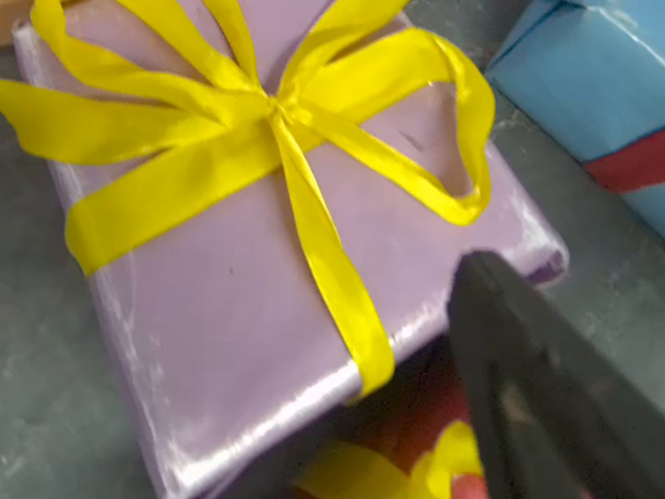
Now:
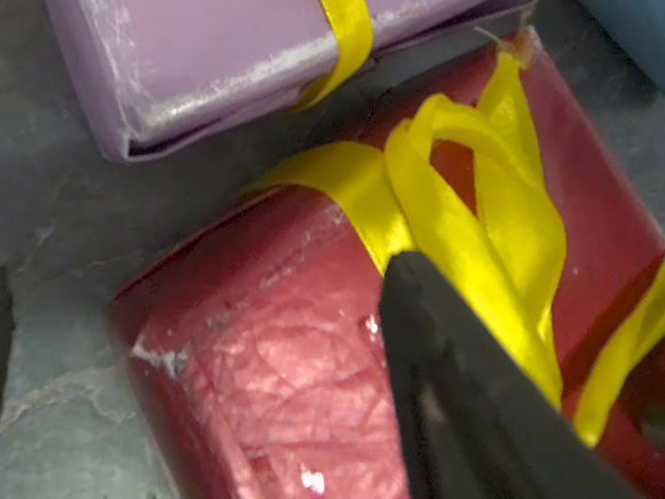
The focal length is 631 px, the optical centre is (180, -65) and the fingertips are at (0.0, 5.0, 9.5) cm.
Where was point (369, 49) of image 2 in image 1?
[392, 367]
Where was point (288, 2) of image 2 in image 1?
[307, 331]
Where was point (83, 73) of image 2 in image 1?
[131, 419]
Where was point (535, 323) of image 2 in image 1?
out of view
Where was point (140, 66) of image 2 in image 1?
[175, 425]
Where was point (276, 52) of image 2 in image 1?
[299, 390]
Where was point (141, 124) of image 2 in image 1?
[179, 485]
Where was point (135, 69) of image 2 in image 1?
[171, 428]
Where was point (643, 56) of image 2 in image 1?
out of view
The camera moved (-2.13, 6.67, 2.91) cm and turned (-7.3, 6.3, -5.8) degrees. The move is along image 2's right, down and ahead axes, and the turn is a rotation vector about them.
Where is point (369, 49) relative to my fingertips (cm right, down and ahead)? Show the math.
Match in image 1: (392, 367)
Lens distortion: small, but non-square pixels can throw off triangulation
Estimated depth ~ 16.8 cm
Right of the camera ~ 5.0 cm
Down from the camera ~ 2.8 cm
From the fingertips = (right, down, depth) - fingertips = (5.0, 2.8, 16.8) - (0.0, 5.0, 9.5) = (5.0, -2.2, 7.3) cm
Between the fingers? no
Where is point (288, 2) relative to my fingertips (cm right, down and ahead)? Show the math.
Match in image 1: (307, 331)
Lens distortion: small, but non-square pixels can throw off triangulation
Estimated depth ~ 16.2 cm
Right of the camera = (x - centre x) * depth / focal length = (288 - 180) * 16.2 / 631 = 2.8 cm
Down from the camera = (y - centre y) * depth / focal length = (2 - (-65)) * 16.2 / 631 = 1.7 cm
From the fingertips = (right, down, depth) - fingertips = (2.8, 1.7, 16.2) - (0.0, 5.0, 9.5) = (2.8, -3.3, 6.7) cm
Between the fingers? no
